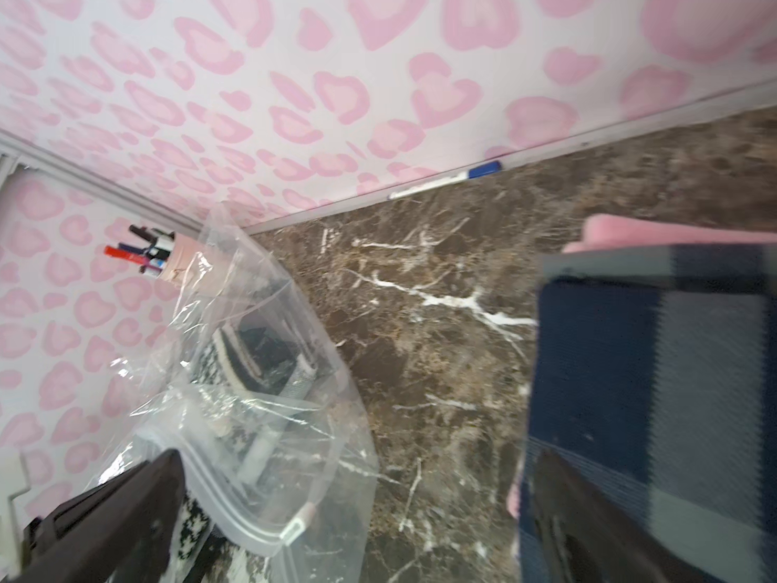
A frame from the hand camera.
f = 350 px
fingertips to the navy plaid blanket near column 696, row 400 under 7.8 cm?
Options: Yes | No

No

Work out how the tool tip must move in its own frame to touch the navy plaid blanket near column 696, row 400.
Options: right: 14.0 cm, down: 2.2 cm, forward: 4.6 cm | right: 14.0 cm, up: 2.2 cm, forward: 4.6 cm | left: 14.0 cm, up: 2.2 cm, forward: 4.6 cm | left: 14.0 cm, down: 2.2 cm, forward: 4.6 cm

right: 14.0 cm, down: 2.2 cm, forward: 4.6 cm

